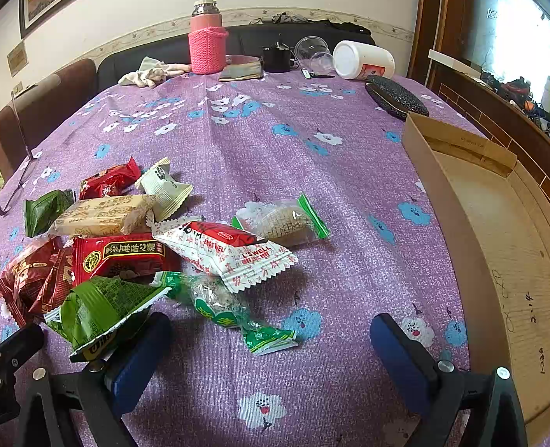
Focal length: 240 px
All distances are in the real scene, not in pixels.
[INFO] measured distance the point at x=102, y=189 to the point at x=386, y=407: 24.0cm
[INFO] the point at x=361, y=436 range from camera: 6.9cm
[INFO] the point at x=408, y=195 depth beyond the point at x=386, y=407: 9.6cm
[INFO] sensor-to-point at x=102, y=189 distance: 15.8cm
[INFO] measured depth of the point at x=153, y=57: 106.0cm
